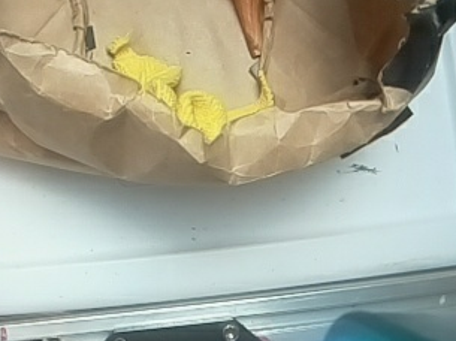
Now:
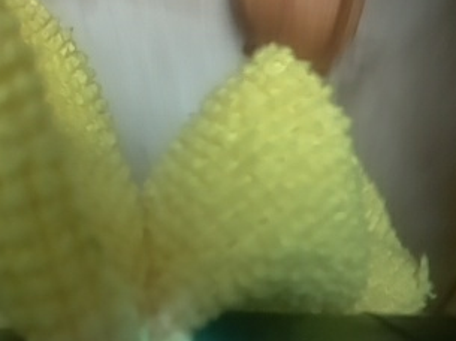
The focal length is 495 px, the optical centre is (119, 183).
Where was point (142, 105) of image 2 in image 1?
[184, 24]
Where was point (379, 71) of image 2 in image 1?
out of view
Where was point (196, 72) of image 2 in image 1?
[207, 3]
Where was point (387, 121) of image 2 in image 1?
[305, 7]
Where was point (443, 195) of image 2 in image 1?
[344, 36]
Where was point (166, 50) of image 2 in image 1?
out of view
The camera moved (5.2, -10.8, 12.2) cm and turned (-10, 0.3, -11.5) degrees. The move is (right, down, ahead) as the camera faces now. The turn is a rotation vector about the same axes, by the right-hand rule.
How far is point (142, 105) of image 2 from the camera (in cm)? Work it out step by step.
In image 1: (184, 24)
Lens distortion: small
Without the rotation = (184, 24) rotated by (10, -0.3, 11.5) degrees = (228, -60)
Shift in y = -60 − 105 = -165 px
Pixels from centre = -60 − 183 = -243 px
Depth = (focal length × move down − pixels from centre × move ahead) ÷ shift = (495 × (-10.8) − (-243) × 12.2) ÷ (-165) = (-5346 − (-2964.6)) ÷ (-165) = -2381.4 ÷ (-165) = 14.4 cm
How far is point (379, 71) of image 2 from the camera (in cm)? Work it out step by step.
In image 1: out of view, so can't triangulate
Estimated depth ≈ 13.8 cm
